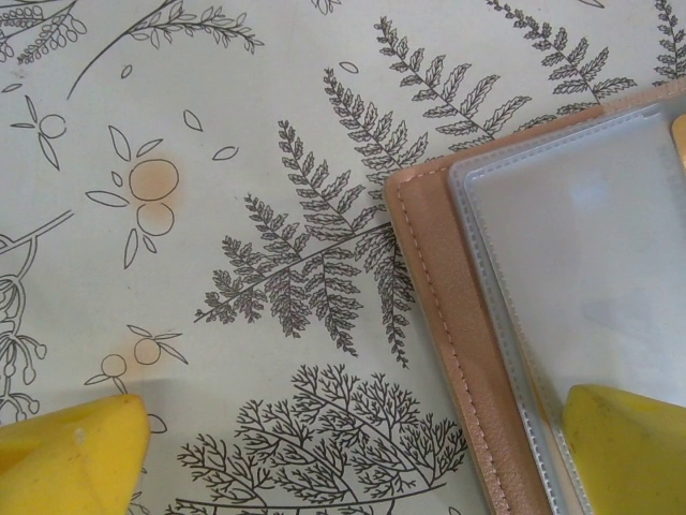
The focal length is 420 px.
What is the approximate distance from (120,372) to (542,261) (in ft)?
0.354

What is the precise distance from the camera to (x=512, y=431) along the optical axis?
0.099 meters

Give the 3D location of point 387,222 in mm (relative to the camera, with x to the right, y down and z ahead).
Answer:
(10, -9, 106)

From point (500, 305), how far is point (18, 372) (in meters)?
0.121

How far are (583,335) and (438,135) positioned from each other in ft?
0.200

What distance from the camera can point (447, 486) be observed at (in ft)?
0.334

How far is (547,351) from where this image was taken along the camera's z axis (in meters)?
0.100

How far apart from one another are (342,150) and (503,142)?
0.133 feet

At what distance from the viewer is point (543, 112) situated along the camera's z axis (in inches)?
4.23

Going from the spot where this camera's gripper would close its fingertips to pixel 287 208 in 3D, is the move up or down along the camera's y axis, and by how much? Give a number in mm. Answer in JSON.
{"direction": "up", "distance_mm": 47}

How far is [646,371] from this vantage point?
0.330 feet

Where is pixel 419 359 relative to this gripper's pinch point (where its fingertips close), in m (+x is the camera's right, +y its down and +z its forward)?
(0.016, -0.009, 0.010)

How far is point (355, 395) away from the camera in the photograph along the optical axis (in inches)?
4.06

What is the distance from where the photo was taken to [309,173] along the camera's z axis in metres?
0.107

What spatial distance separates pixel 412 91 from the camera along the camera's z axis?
0.354 ft

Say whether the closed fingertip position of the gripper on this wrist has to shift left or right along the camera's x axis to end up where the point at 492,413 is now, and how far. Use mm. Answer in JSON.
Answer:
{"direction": "right", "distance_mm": 33}

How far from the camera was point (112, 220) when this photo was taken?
0.106 meters

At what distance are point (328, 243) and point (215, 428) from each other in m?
0.054

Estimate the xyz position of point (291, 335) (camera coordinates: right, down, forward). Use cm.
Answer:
(-1.4, 1.9, 10.4)

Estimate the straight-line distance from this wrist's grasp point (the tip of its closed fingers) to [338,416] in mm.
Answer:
11

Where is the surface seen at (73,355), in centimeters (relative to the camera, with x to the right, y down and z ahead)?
(-6.9, 2.4, 10.4)

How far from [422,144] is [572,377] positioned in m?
0.068
